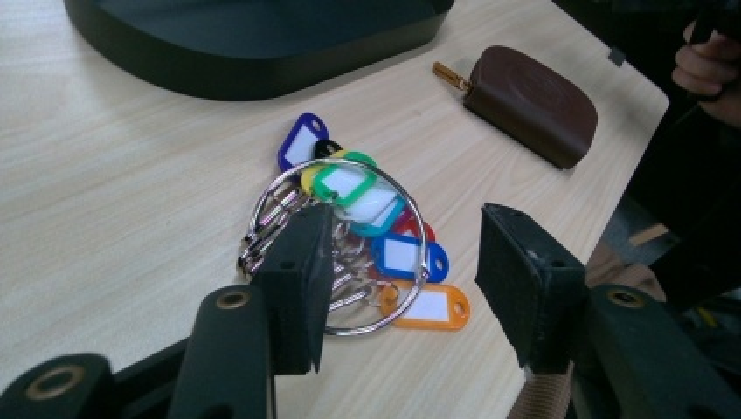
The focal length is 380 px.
To slide the blue tag at (310, 131) until it touches the brown leather pouch, which way, right or left, must the blue tag at (310, 131) be pushed as seen in the image? Right.
If someone who confuses left with right were asked to point at the object on the left here, which would they point at, the brown leather pouch or the blue tag at (310, 131)? The brown leather pouch.
